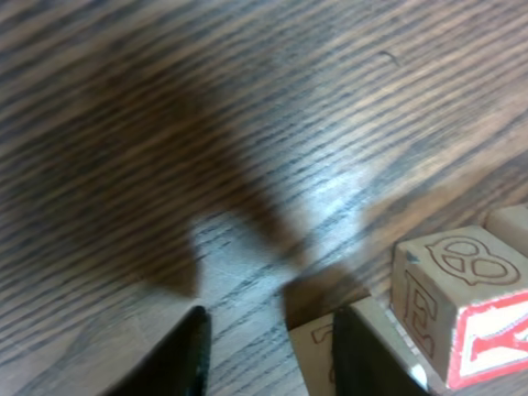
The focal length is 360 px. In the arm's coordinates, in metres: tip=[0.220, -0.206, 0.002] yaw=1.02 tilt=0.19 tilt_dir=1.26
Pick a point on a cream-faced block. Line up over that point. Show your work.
Cream-faced block: pixel (311, 336)
Spot straight below the gripper: (256, 292)
Error right in the image ≈ 0.016 m
Error up in the image ≈ -0.013 m
Image right, in the arm's axes = (cos(yaw), sin(yaw)) = (cos(1.02), sin(1.02)) = (0.523, 0.852)
Image up, in the arm's axes = (-sin(yaw), cos(yaw)) = (-0.852, 0.523)
Move = error right * image right + error up * image up = 0.016 * (0.523, 0.852) + (-0.013) * (-0.852, 0.523) = (0.019, 0.007) m
Target = tip + move = (0.220, -0.206) + (0.019, 0.007) = (0.239, -0.199) m
Length of the move = sqrt(0.019^2 + 0.007^2) = 0.02025 m
Already lined up (within 0.02 m)? 0.02025 >= 0.02, so no
